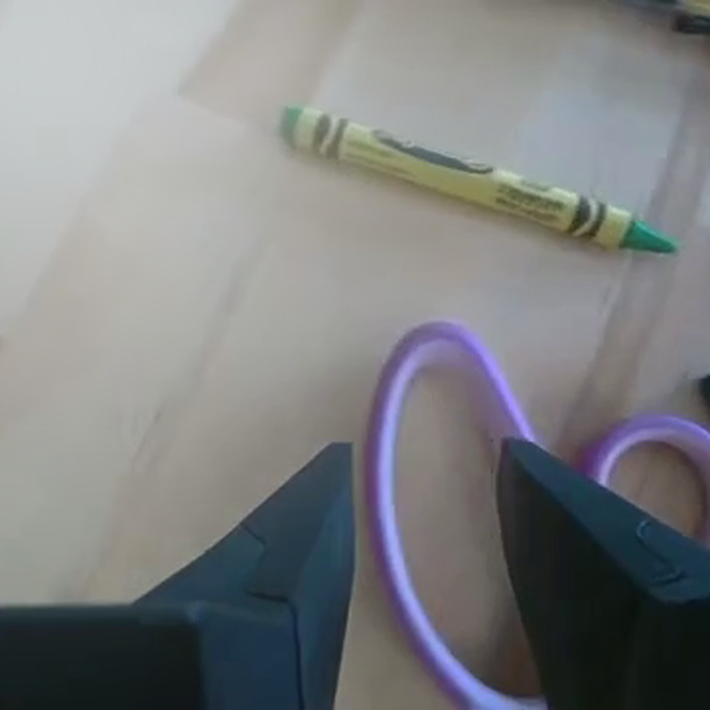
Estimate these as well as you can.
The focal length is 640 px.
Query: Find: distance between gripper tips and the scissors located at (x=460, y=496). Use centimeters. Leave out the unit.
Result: 2.9
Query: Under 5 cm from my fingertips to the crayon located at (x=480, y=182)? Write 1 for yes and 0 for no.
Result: 0
